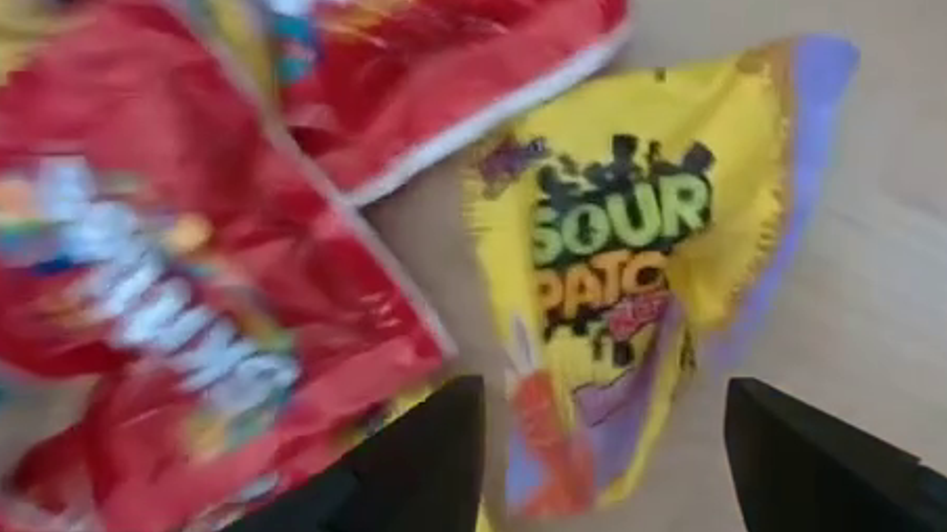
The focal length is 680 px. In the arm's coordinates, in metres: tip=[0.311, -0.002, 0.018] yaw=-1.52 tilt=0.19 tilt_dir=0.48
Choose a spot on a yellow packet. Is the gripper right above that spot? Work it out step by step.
Yellow packet: at (637, 287)
Going straight down, the gripper lands at: (612, 374)
Error right in the picture ≈ 0.004 m
Error up in the picture ≈ 0.016 m
Picture right, in the arm's axes = (cos(yaw), sin(yaw)) = (cos(-1.52), sin(-1.52)) = (0.051, -0.999)
Picture up, in the arm's axes = (-sin(yaw), cos(yaw)) = (0.999, 0.051)
Move = error right × picture right + error up × picture up = 0.004 × (0.051, -0.999) + 0.016 × (0.999, 0.051) = (0.016, -0.003) m
Target = tip + move = (0.311, -0.002) + (0.016, -0.003) = (0.327, -0.005) m
Distance to move = √(0.016² + (-0.003)²) = 0.016 m
Lined up (within 0.02 m)? 0.016 < 0.02, so yes
